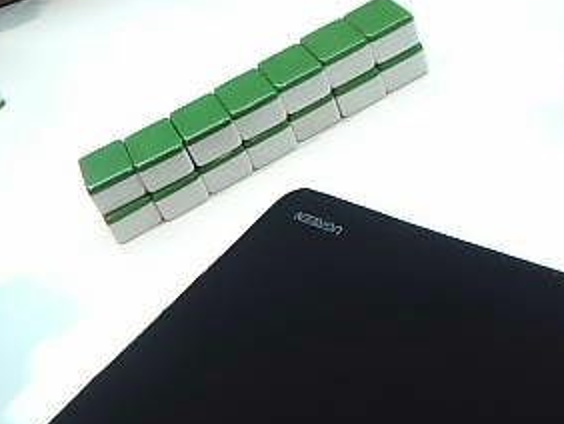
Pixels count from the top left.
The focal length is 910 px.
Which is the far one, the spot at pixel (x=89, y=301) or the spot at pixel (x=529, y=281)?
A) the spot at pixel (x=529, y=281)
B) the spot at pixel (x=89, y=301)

B) the spot at pixel (x=89, y=301)

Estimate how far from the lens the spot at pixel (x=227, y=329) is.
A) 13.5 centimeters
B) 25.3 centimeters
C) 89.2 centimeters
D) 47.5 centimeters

D) 47.5 centimeters

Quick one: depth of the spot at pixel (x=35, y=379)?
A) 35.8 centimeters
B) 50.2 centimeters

B) 50.2 centimeters

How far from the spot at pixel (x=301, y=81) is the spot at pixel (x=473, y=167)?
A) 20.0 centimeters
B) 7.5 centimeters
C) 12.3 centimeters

C) 12.3 centimeters

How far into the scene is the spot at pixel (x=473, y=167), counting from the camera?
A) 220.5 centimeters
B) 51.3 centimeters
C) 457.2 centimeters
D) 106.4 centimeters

B) 51.3 centimeters

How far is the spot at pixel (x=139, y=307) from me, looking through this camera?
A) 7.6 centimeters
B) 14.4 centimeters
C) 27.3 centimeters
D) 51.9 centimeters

D) 51.9 centimeters

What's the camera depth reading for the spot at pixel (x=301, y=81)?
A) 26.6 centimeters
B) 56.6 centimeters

B) 56.6 centimeters

